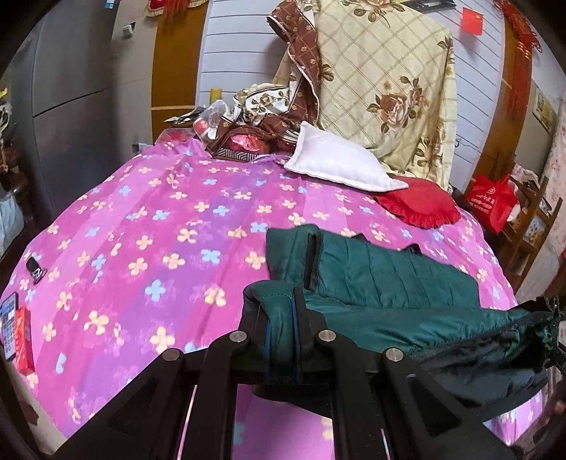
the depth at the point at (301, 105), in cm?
The camera is 84.5 cm from the point at (301, 105).
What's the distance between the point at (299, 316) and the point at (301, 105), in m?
About 0.980 m apart.
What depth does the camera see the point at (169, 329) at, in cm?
I'd say 26.4 cm.
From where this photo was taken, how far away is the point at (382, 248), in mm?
Somewhere near 367 mm.
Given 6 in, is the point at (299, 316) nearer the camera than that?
yes
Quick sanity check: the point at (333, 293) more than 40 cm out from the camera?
no
